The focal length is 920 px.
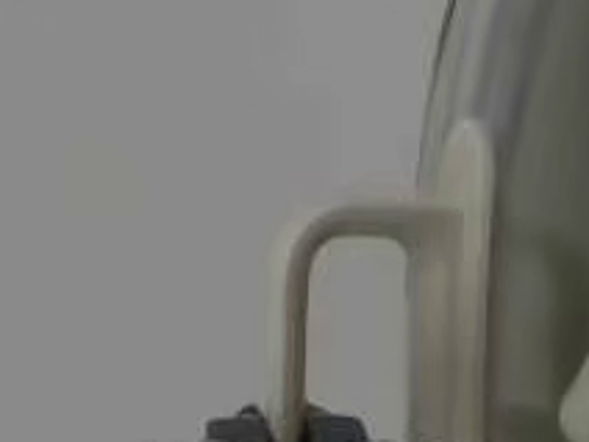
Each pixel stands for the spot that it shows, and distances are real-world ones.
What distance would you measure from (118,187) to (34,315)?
0.295ft

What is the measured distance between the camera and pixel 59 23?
520 millimetres

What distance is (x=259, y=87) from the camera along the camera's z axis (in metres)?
0.528

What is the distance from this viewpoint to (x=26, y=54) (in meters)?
0.523

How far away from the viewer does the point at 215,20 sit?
521mm

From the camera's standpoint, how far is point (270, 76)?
0.527 m

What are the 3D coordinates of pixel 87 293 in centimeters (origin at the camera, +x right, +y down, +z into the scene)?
(-12.3, 4.2, 53.4)

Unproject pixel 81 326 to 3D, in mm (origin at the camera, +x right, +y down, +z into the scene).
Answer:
(-126, 62, 534)

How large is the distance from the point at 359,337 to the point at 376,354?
15 millimetres

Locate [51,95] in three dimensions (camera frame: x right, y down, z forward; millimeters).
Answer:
(-143, -73, 527)

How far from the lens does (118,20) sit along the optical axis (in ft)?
1.707

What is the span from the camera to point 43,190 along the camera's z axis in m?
0.532

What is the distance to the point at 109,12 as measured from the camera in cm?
51.9

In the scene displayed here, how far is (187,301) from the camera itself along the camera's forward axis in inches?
21.14
